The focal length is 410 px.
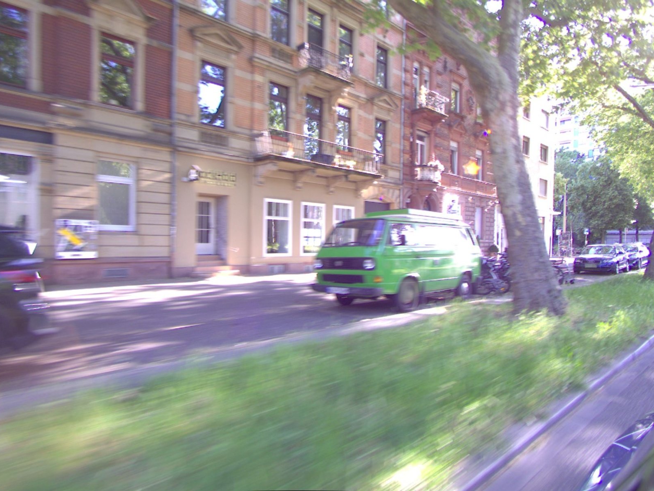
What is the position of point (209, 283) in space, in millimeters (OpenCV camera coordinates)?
(-3446, 1080, 11734)

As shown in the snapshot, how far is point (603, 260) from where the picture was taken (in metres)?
19.8

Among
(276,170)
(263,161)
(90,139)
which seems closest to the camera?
(90,139)

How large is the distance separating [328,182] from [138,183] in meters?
8.18

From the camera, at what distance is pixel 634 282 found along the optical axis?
1205 cm

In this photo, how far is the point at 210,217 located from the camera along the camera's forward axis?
15002 millimetres

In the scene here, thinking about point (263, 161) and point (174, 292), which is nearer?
point (174, 292)

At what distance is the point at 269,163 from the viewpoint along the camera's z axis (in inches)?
570

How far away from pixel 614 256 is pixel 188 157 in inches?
759

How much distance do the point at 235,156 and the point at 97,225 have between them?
201 inches

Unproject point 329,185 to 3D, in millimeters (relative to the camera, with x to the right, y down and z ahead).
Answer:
(79, -2496, 17713)

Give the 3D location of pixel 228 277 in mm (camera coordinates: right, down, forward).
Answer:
(-3311, 1019, 13416)

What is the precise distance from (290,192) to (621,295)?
11.0 meters

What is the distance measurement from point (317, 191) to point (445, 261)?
9.13 meters

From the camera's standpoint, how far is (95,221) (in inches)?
443

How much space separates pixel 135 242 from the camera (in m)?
12.0

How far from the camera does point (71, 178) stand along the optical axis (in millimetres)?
10685

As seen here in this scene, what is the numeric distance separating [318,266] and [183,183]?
22.9 ft

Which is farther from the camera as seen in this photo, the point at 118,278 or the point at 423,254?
the point at 118,278

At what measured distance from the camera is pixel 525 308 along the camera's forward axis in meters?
7.11

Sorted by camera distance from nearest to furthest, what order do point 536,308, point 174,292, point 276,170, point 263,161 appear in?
point 536,308, point 174,292, point 263,161, point 276,170

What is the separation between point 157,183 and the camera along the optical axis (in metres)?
12.4

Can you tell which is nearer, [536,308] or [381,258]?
[536,308]
